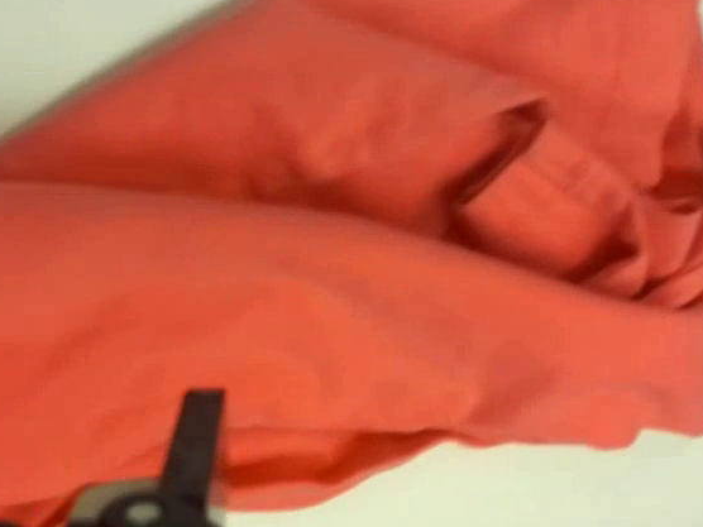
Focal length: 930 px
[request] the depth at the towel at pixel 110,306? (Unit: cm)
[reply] 23.5 cm
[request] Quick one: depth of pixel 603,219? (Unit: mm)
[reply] 265 mm
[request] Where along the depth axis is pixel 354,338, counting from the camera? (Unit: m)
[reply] 0.262 m
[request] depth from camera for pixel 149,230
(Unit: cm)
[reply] 22.9 cm
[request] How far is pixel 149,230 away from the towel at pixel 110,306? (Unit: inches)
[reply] 0.9 in
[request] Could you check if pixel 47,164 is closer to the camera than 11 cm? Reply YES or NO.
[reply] NO
